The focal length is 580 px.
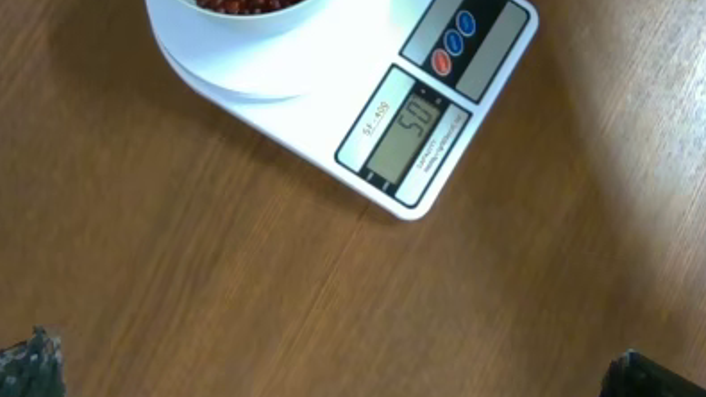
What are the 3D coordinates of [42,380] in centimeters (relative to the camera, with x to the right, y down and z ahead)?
(-4.8, 2.8, 8.9)

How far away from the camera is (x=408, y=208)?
0.332 metres

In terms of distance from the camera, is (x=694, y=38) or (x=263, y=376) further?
(x=694, y=38)

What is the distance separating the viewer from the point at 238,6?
1.031 feet

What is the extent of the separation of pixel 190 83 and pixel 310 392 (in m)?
0.191

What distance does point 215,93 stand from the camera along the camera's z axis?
334 millimetres

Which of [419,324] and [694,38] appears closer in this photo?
[419,324]

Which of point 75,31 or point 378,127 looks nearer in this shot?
point 378,127

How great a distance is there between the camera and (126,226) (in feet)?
1.144

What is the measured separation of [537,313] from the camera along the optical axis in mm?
338

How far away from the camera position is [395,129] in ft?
1.099

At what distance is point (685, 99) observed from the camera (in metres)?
0.356

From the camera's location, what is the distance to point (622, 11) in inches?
14.39

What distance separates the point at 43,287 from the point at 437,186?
241 millimetres

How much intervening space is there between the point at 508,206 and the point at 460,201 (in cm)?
2.9

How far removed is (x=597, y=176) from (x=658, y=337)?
0.097 m

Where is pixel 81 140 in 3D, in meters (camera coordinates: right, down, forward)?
(-0.170, -0.036, 0.357)

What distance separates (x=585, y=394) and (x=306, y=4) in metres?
0.260

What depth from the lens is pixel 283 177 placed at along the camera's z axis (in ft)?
1.154

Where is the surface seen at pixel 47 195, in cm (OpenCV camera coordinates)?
(-18.9, -0.2, 35.2)

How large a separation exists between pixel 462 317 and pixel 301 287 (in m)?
0.094
